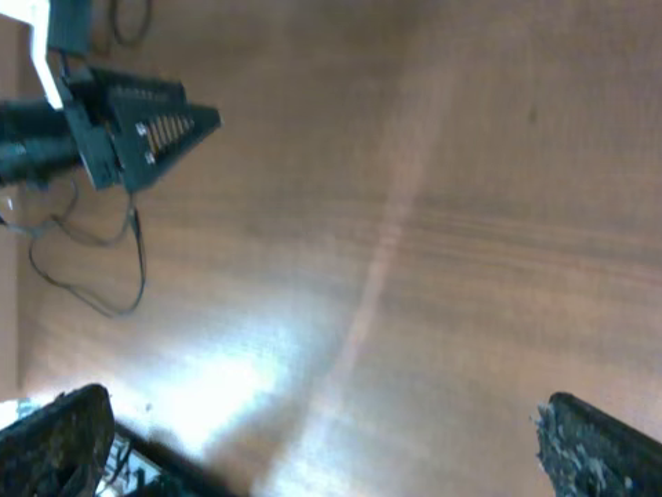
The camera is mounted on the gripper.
Q1. distance camera the point at column 218, row 410
Use inches.
A1. 21.3 inches.

Q2. distance camera the point at column 280, row 332
Use inches.
A2. 18.7 inches.

Q3. distance camera the point at column 266, row 189
Use inches.
A3. 18.9 inches.

Q4. distance camera the point at column 562, row 250
Use inches.
A4. 12.4 inches.

Q5. distance camera the point at column 597, row 377
Use inches.
A5. 12.0 inches.

Q6. distance camera the point at column 371, row 286
Use inches.
A6. 16.1 inches.

Q7. How long would a straight line from the point at column 218, row 410 to the point at column 266, row 189 be in inches?
A7. 10.8 inches.

